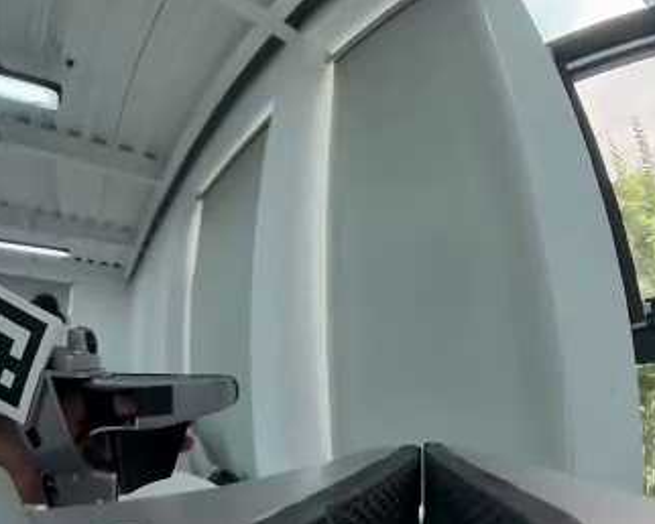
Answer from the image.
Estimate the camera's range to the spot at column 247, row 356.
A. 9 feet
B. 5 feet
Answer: B
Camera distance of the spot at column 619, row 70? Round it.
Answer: 2 feet
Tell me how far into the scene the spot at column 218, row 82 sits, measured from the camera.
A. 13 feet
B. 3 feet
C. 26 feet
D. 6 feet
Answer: D
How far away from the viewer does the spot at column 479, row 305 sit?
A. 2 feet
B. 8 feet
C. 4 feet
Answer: A
